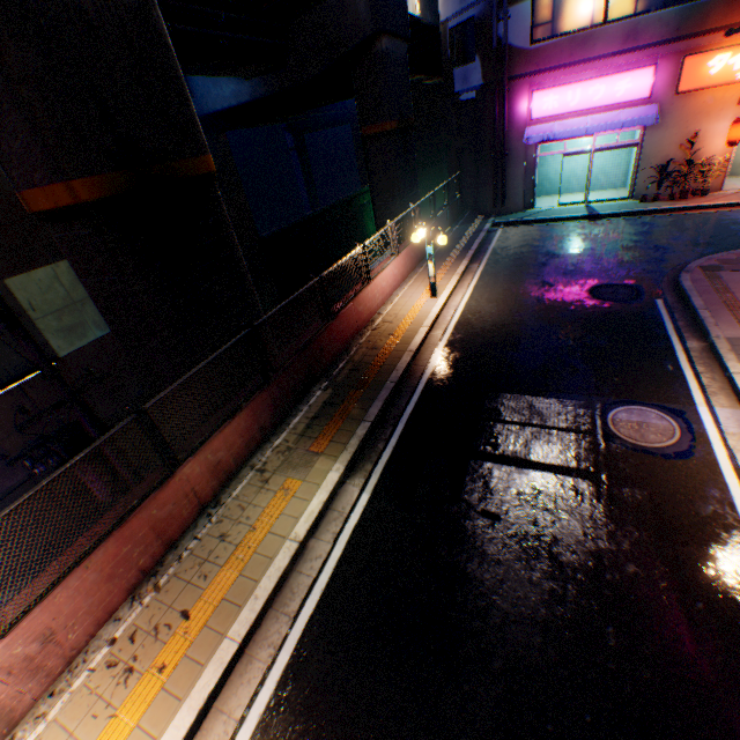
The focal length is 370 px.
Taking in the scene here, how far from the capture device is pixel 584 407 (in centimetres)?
714

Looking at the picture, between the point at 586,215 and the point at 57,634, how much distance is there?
2126 centimetres

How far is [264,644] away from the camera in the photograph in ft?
15.3

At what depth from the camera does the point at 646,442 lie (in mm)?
6211

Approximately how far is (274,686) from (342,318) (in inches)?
302

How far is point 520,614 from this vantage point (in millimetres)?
4457

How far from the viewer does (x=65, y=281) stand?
539 inches

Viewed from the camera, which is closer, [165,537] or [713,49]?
[165,537]

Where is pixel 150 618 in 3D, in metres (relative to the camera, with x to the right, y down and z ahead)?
(-2.96, 3.35, 5.00)

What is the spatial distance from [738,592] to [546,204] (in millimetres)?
20236

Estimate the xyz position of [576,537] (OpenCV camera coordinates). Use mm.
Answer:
(2850, 2307, 5109)

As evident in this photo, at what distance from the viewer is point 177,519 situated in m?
5.88

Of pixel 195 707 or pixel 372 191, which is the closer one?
pixel 195 707

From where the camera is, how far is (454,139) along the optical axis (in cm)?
2056

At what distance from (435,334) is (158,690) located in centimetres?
894

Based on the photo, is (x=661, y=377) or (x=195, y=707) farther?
(x=661, y=377)

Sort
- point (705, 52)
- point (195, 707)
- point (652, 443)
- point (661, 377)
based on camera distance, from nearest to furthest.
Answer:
point (195, 707)
point (652, 443)
point (661, 377)
point (705, 52)

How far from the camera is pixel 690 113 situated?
15289mm

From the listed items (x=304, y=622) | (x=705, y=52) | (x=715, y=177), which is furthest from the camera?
(x=715, y=177)

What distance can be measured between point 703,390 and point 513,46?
56.0 feet

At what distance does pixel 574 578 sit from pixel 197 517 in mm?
5703

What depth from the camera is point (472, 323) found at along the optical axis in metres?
10.8

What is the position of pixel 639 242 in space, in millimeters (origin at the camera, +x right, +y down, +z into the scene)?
(9965, -4716, 13656)
